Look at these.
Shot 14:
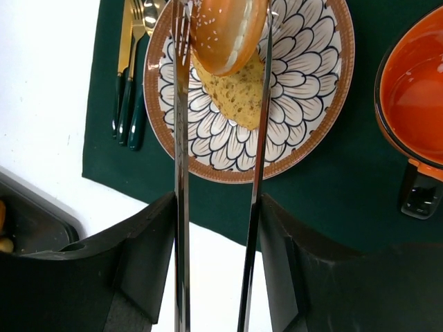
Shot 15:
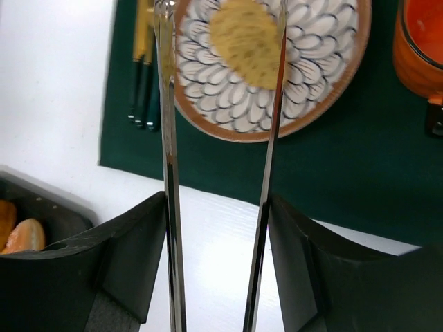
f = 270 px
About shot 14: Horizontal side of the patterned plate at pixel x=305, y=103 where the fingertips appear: left
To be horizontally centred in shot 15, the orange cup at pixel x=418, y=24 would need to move left.
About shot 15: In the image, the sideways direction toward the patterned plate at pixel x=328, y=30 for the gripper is right.
